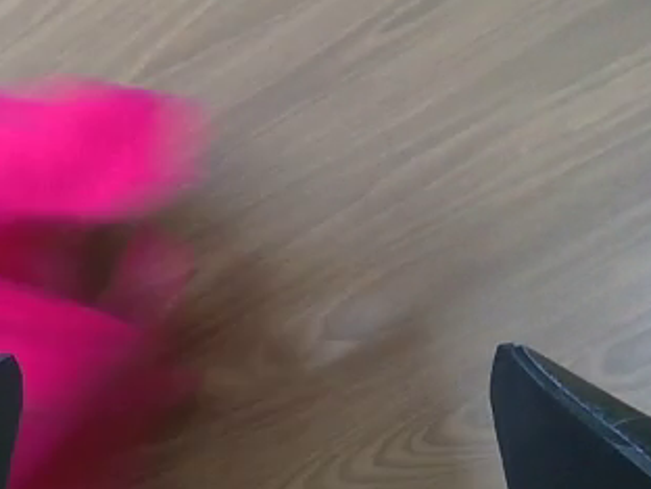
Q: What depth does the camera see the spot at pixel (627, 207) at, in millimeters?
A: 367mm
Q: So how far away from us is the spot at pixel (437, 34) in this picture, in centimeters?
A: 43.4cm
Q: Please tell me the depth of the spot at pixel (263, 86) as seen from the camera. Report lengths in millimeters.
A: 476mm
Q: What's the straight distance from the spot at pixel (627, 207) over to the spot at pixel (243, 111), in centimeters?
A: 21.9cm
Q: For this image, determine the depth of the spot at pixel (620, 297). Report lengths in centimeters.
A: 35.7cm
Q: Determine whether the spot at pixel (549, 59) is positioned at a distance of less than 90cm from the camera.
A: Yes
